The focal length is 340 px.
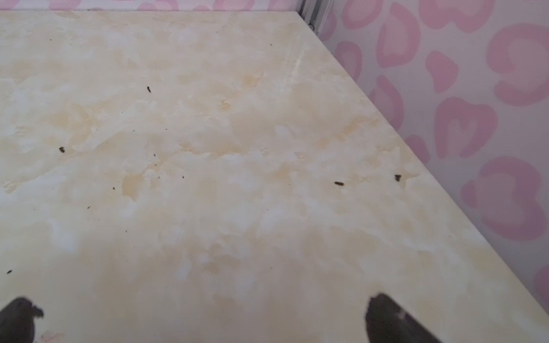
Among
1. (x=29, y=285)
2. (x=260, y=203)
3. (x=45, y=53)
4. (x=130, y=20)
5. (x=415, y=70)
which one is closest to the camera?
(x=29, y=285)

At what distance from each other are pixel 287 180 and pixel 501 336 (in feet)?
0.47

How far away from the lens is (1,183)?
189mm

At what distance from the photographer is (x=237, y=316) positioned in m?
0.19

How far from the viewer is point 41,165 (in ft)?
0.68

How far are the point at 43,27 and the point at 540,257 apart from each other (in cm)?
48.2

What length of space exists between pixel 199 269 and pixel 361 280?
100 millimetres

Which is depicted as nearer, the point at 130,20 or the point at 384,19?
the point at 130,20

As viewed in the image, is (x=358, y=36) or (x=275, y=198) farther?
(x=358, y=36)

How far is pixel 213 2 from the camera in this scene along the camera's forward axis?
43.1 centimetres

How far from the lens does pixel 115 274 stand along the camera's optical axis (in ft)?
0.60

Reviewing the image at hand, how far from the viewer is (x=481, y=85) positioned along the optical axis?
33.5cm

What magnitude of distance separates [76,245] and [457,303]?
0.760 ft

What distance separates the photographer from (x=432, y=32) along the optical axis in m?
0.36

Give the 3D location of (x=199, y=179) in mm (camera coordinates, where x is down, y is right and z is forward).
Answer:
(5, -55, 240)

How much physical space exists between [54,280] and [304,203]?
0.17 meters

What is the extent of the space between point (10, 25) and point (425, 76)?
433 millimetres

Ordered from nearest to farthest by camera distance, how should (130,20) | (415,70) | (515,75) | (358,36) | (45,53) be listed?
(45,53)
(515,75)
(130,20)
(415,70)
(358,36)

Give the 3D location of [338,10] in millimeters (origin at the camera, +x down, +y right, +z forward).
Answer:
(-206, 84, 465)

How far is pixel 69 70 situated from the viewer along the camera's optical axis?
26.7 centimetres

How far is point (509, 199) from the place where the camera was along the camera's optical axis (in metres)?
0.33

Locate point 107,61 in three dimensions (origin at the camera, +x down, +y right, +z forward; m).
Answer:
(-0.099, -0.161, 0.289)

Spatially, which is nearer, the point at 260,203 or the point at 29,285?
the point at 29,285
